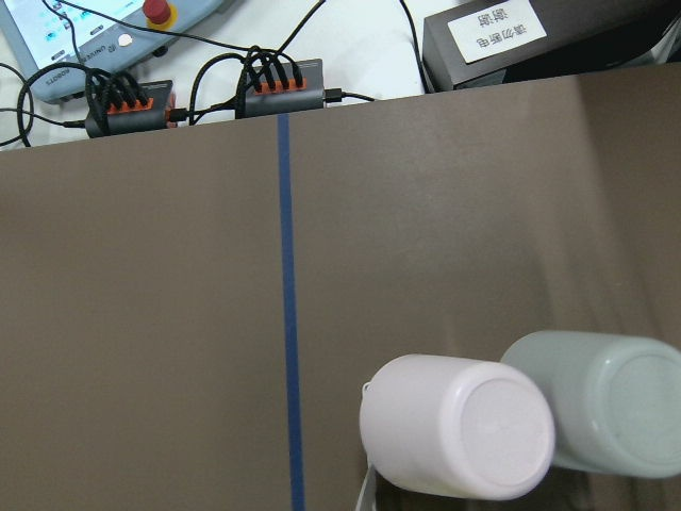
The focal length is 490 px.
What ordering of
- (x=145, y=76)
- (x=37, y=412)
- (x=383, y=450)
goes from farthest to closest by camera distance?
1. (x=145, y=76)
2. (x=37, y=412)
3. (x=383, y=450)

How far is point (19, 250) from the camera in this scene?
0.44m

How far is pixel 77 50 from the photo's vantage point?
1.871ft

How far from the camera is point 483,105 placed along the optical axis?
1.358ft

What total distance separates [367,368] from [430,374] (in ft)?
0.48

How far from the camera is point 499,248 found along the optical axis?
15.19 inches

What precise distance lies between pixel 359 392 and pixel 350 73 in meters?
0.35

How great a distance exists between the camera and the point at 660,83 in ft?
1.31

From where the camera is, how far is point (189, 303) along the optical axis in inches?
16.01

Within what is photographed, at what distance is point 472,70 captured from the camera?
0.46m

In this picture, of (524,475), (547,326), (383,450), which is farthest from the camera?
(547,326)

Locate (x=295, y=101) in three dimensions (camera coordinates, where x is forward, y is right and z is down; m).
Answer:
(0.517, -0.049, -0.160)

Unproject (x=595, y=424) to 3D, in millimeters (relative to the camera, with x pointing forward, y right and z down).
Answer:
(204, 105, 71)

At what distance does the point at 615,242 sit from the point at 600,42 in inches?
8.49

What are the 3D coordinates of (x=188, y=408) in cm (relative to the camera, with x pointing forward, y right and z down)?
(38.7, -12.0, 12.1)

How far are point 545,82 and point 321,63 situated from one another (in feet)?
0.78

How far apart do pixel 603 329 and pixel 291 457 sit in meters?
0.25

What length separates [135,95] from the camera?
53.1 centimetres

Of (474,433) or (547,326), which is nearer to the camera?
(474,433)

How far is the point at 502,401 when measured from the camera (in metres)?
0.21

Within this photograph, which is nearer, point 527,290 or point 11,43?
point 527,290

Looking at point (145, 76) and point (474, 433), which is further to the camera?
point (145, 76)

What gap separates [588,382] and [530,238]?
19.3cm
